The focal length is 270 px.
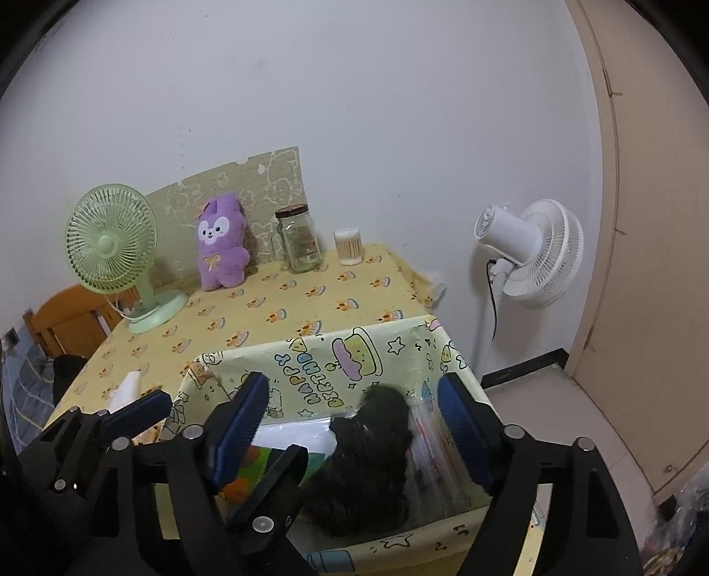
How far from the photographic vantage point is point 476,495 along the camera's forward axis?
0.12m

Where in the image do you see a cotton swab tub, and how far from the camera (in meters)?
(348,246), 0.564 meters

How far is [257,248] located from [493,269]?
595 millimetres

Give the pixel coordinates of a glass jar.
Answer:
(299,239)

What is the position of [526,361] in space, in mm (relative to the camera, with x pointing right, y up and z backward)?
(771, -248, -1017)

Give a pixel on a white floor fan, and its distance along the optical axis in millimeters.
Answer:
(531, 252), 534 millimeters

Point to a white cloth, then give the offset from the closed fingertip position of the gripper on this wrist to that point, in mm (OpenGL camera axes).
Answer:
[126,390], offset (-272, -66, -103)

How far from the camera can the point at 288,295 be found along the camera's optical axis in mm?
497

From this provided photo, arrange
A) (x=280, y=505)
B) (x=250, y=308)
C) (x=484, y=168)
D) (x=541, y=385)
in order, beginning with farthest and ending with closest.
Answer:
(x=541, y=385) > (x=484, y=168) > (x=250, y=308) > (x=280, y=505)

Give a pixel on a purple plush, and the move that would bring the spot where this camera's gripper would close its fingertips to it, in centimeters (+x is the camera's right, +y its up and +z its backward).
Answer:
(220, 252), offset (-29.6, 15.4, -42.2)

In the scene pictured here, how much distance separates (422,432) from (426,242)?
604 mm

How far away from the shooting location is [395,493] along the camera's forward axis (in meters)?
0.13

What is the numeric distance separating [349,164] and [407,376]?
549 millimetres

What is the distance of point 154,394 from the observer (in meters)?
0.13

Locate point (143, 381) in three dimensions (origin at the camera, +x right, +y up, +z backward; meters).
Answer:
(-0.325, -0.119, -0.323)

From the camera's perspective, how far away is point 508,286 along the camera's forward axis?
601 mm

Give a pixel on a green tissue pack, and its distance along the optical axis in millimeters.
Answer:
[248, 478], 162 millimeters

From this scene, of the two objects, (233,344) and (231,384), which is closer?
(231,384)

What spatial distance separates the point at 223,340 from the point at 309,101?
0.56 metres

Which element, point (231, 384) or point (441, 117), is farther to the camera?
point (441, 117)

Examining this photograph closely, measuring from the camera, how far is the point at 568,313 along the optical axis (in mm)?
906

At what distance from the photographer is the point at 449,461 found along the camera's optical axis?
5.91 inches

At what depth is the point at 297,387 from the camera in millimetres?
209
